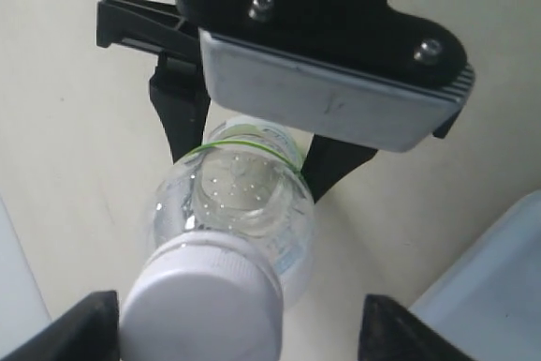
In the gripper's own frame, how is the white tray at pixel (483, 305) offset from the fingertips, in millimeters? right: 140, down: 78, forward: 132
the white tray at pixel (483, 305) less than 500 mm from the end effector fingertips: Yep
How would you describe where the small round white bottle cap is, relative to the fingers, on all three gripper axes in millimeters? left: 10, up: 13, back: 13
